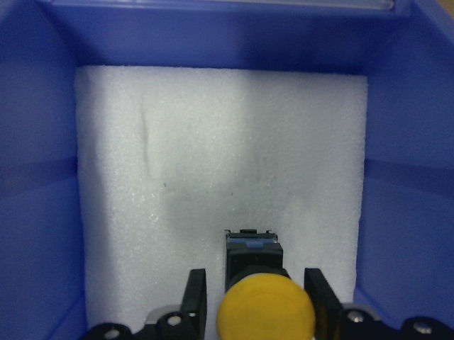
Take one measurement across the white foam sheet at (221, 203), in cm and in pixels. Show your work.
Physical span ≈ 17.6 cm
Edge pixels: (80, 199), (360, 208)
Apparent span = √((360 − 80)² + (208 − 199)²) = 280 px
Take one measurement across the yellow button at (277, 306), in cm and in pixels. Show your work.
Physical span ≈ 3.6 cm
Edge pixels: (220, 306), (312, 306)
Apparent span = 312 − 220 = 92 px
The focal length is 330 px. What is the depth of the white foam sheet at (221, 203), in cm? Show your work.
Distance from the camera = focal length × physical span ÷ apparent span = 330 × 17.6 ÷ 280 = 20.7 cm
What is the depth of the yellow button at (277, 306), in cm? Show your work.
Distance from the camera = focal length × physical span ÷ apparent span = 330 × 3.6 ÷ 92 = 12.9 cm
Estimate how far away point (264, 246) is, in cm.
16.3
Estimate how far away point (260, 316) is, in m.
0.125
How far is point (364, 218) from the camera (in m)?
0.209
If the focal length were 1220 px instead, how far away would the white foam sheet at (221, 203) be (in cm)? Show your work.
Distance from the camera = focal length × physical span ÷ apparent span = 1220 × 17.6 ÷ 280 = 76.7 cm
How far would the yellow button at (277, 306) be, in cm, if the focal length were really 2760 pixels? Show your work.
Distance from the camera = focal length × physical span ÷ apparent span = 2760 × 3.6 ÷ 92 = 108.0 cm
